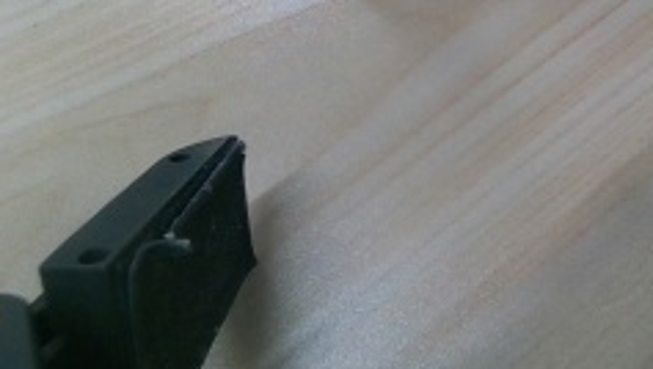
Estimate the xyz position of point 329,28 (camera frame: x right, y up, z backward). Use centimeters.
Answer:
(0.1, 3.3, -12.5)

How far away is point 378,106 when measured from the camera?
0.12 metres

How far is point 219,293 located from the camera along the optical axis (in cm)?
8.5

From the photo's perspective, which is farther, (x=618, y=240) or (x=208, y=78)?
(x=208, y=78)

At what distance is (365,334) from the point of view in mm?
99

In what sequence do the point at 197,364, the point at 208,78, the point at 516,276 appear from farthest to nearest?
the point at 208,78
the point at 516,276
the point at 197,364

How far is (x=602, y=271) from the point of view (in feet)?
0.32

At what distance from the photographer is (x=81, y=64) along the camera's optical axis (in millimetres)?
129

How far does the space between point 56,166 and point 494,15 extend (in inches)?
3.57

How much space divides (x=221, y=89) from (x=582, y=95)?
0.07 m

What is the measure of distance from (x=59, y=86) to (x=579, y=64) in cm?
10.5

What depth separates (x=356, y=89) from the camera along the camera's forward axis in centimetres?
11.8

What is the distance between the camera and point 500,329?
0.10 m

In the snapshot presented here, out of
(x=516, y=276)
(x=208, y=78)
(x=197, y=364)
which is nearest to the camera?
(x=197, y=364)

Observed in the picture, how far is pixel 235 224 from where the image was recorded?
8.9 cm

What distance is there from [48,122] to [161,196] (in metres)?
0.06

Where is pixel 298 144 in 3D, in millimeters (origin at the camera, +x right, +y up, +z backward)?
(-5, 8, -115)

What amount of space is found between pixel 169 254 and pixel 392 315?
4.3cm

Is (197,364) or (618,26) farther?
(618,26)

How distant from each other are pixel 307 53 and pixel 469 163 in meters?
0.04

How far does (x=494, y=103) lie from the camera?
11.3 centimetres

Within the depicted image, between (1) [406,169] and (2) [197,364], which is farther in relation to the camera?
(1) [406,169]

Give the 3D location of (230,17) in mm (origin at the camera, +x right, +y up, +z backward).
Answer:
(-20, 35, -129)
